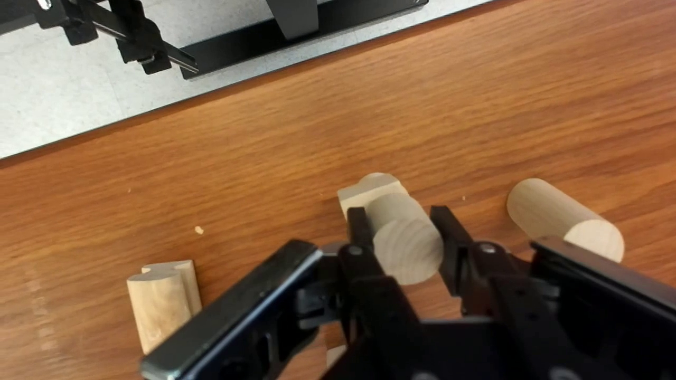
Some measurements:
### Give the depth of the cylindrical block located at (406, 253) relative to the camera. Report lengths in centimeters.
15.3 centimeters

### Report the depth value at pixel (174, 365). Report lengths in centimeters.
7.8 centimeters

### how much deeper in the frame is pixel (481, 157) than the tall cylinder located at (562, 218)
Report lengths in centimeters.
5.1 centimeters

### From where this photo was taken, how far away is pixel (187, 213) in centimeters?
25.0 centimeters

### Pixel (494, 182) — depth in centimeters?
25.0 centimeters

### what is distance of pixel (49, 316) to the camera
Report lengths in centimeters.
26.3 centimeters

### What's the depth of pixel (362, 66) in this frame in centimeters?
23.5 centimeters

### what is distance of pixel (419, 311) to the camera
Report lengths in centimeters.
26.4 centimeters

